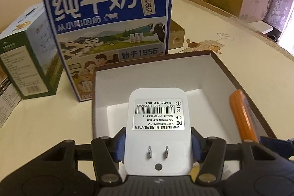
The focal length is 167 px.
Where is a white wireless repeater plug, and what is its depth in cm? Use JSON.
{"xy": [158, 118], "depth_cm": 13.9}
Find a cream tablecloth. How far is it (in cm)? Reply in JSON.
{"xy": [263, 55], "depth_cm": 56.7}
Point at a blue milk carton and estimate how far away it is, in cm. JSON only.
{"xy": [110, 22], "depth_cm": 26.8}
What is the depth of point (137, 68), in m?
0.32
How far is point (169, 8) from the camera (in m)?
0.28
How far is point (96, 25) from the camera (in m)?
0.26
